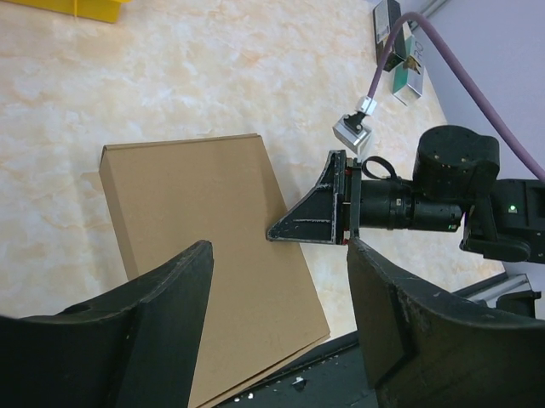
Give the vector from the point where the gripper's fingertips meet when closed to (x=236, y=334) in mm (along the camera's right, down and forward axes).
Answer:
(-41, 108, 175)

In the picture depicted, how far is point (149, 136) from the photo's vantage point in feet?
1.352

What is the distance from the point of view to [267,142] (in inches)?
19.91

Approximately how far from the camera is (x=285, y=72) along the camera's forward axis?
1.893ft

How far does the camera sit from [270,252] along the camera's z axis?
37.5 cm

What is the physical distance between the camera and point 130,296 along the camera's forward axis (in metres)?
0.084

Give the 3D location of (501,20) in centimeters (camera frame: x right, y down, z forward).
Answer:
(52.2, -42.7, 76.3)

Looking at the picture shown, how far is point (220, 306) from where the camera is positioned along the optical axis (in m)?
0.326

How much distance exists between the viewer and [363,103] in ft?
1.243

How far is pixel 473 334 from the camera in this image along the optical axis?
0.051m

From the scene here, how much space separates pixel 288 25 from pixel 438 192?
0.469 meters

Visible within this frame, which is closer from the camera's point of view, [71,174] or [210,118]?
[71,174]

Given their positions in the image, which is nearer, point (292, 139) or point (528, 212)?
point (528, 212)

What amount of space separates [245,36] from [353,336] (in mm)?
504

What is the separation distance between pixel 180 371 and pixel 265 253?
0.270 m

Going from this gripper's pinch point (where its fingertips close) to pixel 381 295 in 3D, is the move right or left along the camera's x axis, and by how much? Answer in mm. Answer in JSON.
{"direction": "right", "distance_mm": 30}

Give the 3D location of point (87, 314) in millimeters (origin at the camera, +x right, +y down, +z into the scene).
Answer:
(-39, 23, 68)

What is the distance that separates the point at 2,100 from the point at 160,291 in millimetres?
383

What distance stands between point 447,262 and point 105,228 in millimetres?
590

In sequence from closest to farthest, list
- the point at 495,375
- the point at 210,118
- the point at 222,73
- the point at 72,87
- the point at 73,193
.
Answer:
the point at 495,375, the point at 73,193, the point at 72,87, the point at 210,118, the point at 222,73

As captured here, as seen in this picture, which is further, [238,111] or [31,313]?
[238,111]

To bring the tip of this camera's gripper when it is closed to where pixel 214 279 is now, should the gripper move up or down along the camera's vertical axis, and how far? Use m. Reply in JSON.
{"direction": "down", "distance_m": 0.056}

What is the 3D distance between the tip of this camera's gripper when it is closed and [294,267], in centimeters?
24.2

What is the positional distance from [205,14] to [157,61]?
0.138m

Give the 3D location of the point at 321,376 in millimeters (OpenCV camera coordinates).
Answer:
(57, 220, 422)

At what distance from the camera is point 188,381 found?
11.1cm

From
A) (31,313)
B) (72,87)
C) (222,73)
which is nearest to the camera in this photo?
(31,313)
